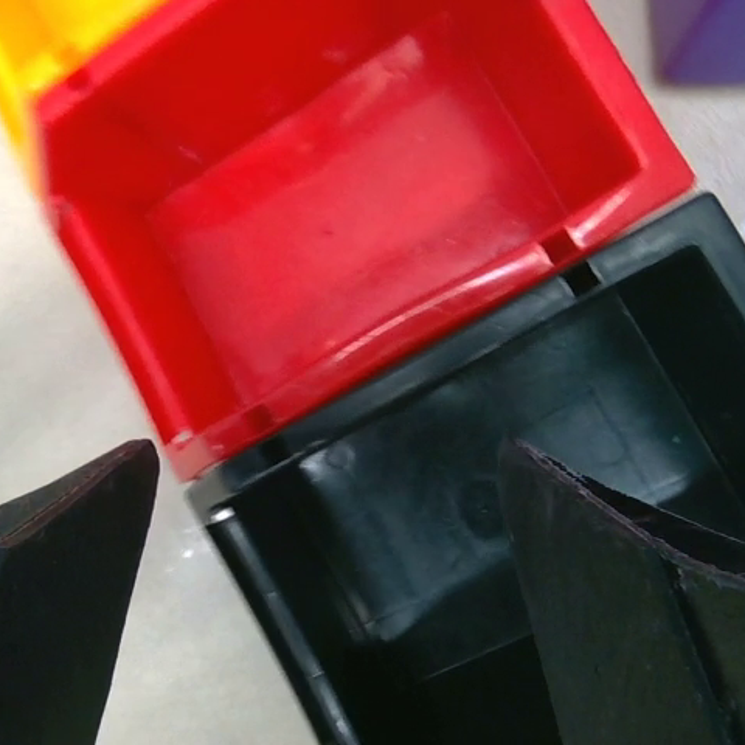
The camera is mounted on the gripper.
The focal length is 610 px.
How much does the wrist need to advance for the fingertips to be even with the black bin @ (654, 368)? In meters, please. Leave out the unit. 0.06
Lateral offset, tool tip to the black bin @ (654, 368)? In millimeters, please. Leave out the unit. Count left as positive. -116
